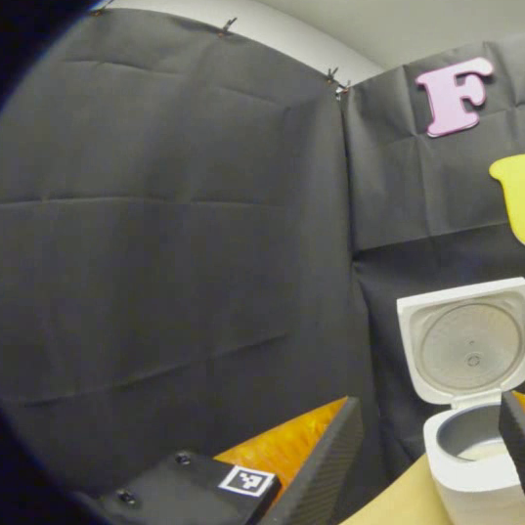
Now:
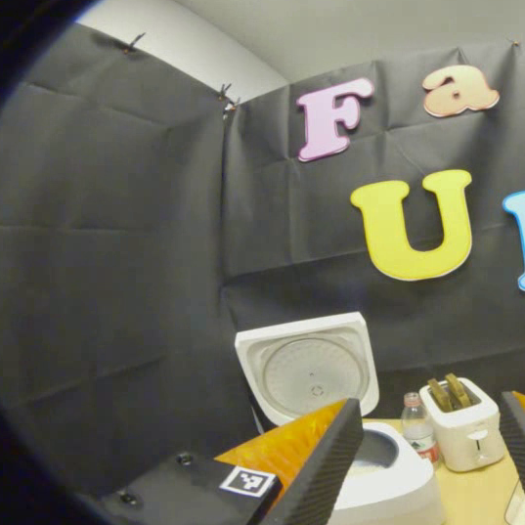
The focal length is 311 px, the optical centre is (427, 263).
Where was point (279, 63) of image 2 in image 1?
[372, 52]
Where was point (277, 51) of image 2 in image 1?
[369, 41]
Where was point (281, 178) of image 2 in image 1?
[411, 153]
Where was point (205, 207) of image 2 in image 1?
[332, 183]
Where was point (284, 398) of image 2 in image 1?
[438, 368]
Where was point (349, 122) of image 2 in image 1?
[475, 99]
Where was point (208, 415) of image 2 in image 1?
[329, 390]
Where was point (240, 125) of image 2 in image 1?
[358, 105]
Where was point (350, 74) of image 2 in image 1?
[464, 55]
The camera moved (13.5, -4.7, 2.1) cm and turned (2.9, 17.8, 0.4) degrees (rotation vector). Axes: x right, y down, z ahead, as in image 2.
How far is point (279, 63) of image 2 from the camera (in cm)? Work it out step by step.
Same point in image 1: (372, 52)
Lens distortion: too large to triangulate
Depth by eye ≈ 192.7 cm
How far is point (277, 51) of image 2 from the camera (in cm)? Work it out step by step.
Same point in image 1: (369, 41)
Lens distortion: too large to triangulate
Depth by eye ≈ 177.1 cm
